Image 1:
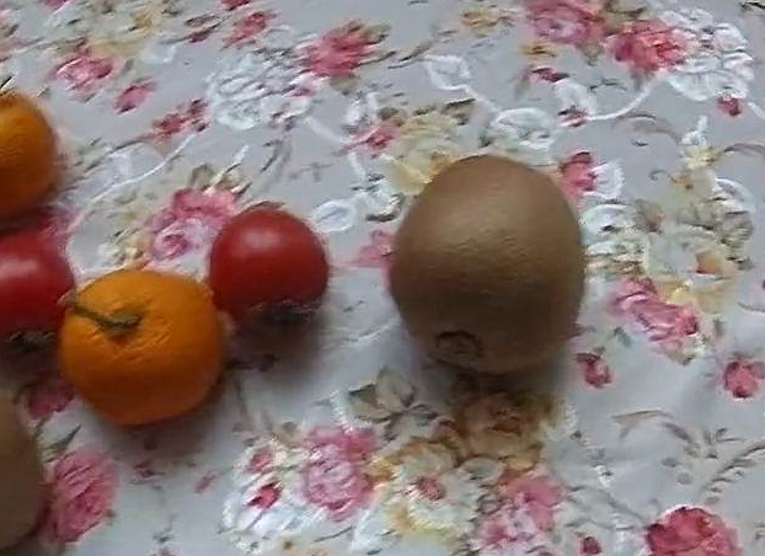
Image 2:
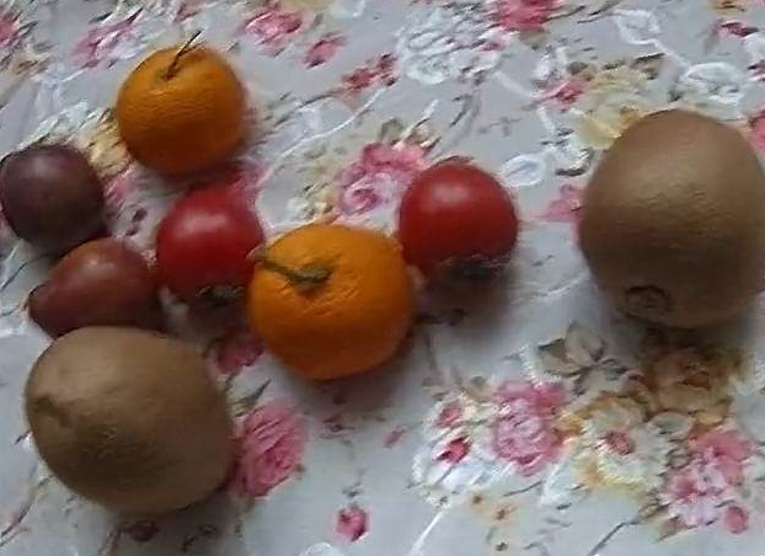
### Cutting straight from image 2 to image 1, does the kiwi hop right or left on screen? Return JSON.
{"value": "left"}

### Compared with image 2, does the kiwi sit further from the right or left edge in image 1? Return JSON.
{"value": "right"}

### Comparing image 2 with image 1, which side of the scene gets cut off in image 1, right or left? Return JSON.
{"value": "left"}

